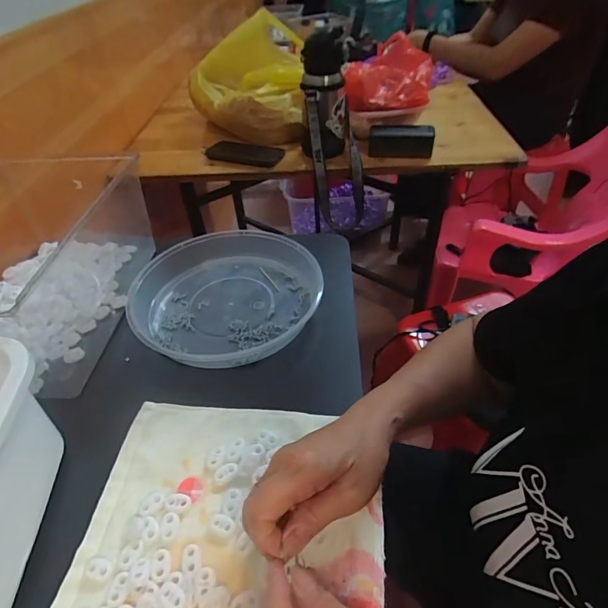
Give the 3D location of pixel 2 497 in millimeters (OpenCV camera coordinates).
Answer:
(-243, 156, 328)

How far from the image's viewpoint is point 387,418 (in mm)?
322

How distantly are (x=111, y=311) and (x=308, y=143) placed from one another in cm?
61.9

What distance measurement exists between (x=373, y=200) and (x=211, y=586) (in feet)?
6.036

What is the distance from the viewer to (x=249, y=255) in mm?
595

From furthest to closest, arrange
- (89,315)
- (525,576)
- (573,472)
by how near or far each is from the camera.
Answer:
1. (573,472)
2. (89,315)
3. (525,576)

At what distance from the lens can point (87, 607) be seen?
0.969ft

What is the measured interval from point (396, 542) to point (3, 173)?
72.2 cm

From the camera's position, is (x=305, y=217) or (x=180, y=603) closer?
(x=180, y=603)

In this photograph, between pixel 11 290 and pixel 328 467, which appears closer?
pixel 328 467

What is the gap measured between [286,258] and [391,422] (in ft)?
1.028

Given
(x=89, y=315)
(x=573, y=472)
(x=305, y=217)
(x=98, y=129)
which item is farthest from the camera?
(x=305, y=217)

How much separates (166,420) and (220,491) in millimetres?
96

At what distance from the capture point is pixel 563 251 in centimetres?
118.0

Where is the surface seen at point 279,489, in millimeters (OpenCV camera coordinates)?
(-16, 119, 260)

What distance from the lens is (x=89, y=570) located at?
1.022 feet

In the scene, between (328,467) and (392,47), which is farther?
(392,47)

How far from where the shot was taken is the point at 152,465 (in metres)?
0.371

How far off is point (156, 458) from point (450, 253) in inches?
44.45

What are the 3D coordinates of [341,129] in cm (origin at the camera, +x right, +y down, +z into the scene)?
(7.7, -36.3, 84.7)

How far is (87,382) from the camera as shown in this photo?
0.450 m

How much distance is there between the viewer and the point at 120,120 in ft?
3.488

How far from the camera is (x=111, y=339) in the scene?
0.489 meters
